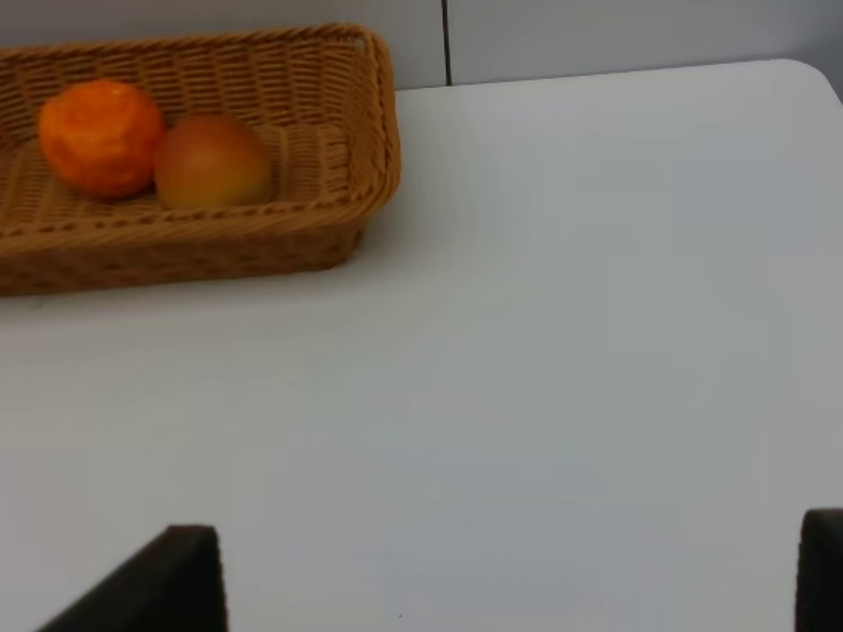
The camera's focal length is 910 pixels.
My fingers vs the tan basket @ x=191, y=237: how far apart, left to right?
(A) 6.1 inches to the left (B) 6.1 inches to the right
A

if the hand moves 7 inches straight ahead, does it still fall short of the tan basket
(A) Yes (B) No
A

